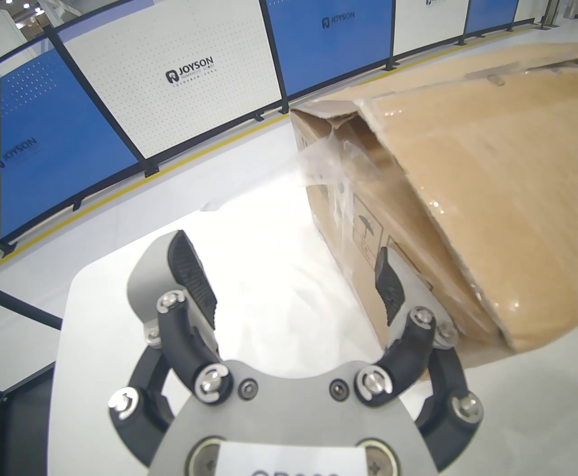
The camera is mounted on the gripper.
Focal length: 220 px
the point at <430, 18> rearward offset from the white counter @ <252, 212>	2.0 m
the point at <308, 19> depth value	1.9 m
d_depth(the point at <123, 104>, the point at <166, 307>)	1.5 m
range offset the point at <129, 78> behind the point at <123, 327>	1.2 m
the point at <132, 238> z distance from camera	1.5 m
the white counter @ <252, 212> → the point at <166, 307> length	0.3 m
